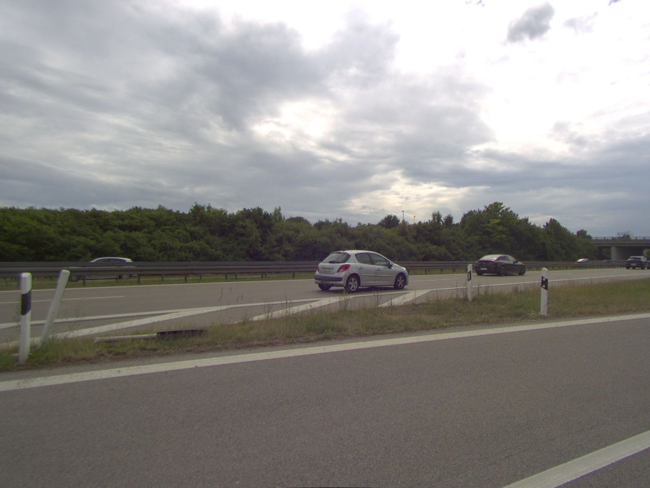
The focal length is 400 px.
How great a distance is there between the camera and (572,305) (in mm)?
10369

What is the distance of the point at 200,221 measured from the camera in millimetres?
42048

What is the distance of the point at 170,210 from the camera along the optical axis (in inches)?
1608

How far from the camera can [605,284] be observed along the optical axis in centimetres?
1718

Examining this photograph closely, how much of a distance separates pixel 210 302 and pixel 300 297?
8.36 feet

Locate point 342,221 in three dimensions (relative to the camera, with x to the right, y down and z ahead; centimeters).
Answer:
(258, -310, 5805)

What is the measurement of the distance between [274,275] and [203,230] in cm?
3025

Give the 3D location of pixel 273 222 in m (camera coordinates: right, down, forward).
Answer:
(-6.36, -2.55, 49.72)

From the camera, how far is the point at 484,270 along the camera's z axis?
26.6m

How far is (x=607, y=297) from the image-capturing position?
487 inches

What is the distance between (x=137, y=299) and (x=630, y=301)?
45.4ft

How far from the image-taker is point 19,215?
99.8 ft

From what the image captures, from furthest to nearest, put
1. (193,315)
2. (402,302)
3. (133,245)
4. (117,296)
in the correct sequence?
(133,245) > (117,296) > (402,302) > (193,315)

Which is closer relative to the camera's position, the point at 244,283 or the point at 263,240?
the point at 244,283

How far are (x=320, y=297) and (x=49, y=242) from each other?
27887 mm

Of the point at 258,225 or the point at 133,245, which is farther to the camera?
the point at 258,225

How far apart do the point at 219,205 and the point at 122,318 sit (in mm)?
38555

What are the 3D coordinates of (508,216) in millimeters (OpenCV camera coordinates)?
(36797, -5300, 79104)

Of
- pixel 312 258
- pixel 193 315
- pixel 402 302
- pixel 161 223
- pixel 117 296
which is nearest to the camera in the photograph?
pixel 193 315

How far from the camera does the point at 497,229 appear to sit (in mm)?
76835

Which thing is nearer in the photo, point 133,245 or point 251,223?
point 133,245

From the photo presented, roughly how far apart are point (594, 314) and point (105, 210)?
39.3 metres

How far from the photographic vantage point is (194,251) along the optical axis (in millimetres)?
37469
